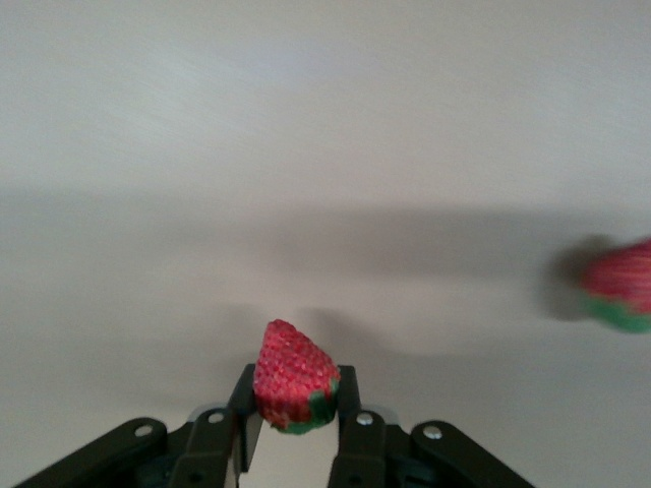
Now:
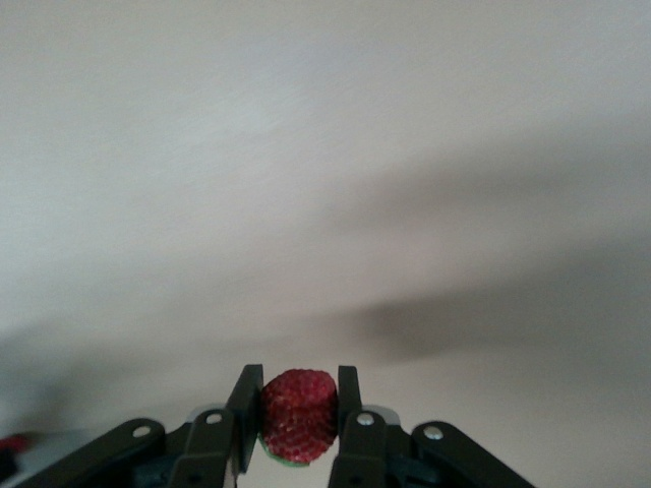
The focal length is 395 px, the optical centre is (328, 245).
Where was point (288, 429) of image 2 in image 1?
moved
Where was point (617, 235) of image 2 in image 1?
[213, 275]
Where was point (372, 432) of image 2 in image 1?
on the gripper
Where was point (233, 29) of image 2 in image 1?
out of view
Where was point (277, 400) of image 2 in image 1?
moved
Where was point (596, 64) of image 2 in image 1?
[209, 86]
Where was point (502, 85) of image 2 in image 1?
[113, 77]
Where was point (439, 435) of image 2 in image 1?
on the gripper
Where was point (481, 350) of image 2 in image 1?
[64, 364]
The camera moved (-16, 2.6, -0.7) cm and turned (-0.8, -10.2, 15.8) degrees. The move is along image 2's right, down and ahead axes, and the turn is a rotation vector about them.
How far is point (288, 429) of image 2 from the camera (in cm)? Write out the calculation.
Same point in image 1: it moved, so can't triangulate
Depth ≈ 13.4 cm
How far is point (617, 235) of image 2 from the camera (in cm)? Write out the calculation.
Same point in image 1: (213, 275)
Lens distortion: small
Without the rotation = (213, 275) rotated by (0.8, 10.2, -15.8) degrees = (297, 288)
Shift in x = 297 - 617 = -320 px
Pixels from centre = 297 - 328 = -31 px
Depth = (focal length × move right - pixels from centre × move ahead) / shift = (395 × (-16) - (-31) × (-0.7)) / (-320) = (-6320 - 21.7) / (-320) = -6341.7 / (-320) = 19.8 cm
